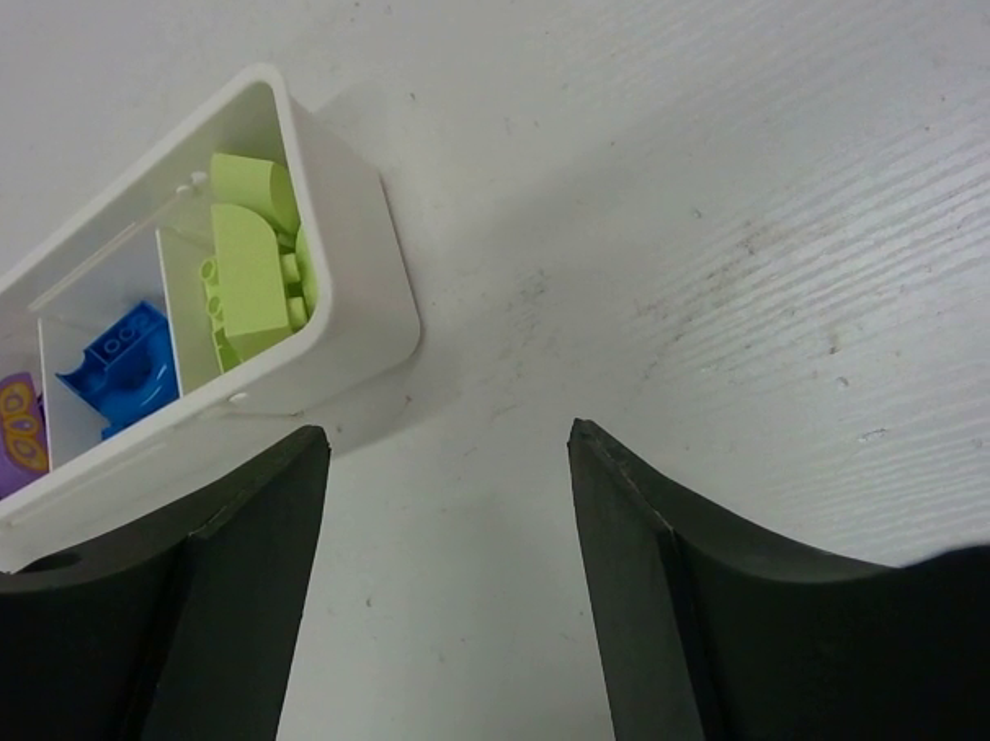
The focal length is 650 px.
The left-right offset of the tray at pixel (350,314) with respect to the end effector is 1.1 inches left.
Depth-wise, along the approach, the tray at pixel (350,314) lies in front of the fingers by 1.7 inches.
